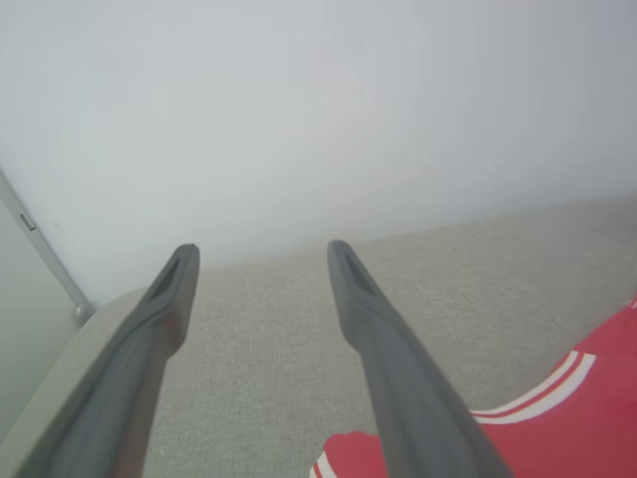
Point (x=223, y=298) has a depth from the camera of 42.8 cm.
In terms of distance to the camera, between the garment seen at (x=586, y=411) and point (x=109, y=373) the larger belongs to the garment seen at (x=586, y=411).
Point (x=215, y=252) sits 65.6 cm from the camera.
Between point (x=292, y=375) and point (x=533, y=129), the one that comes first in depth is point (x=292, y=375).
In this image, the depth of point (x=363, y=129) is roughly 56.4 cm.
